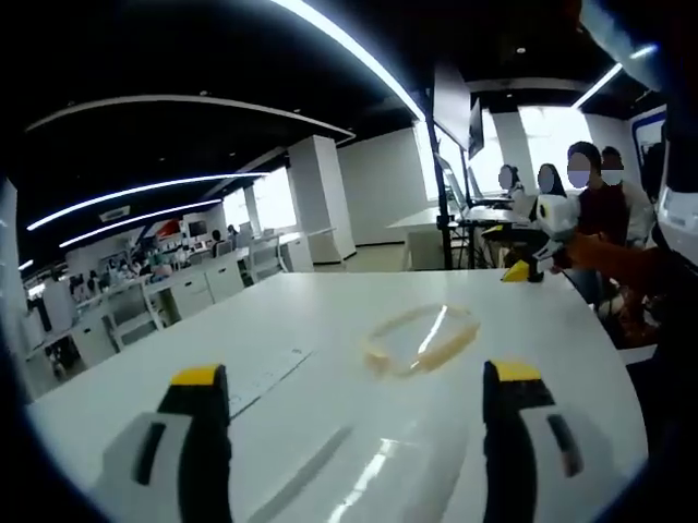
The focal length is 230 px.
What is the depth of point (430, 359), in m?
0.32
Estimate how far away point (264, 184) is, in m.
5.62
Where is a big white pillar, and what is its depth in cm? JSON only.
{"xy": [313, 173], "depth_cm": 425.6}
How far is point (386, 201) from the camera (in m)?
4.83
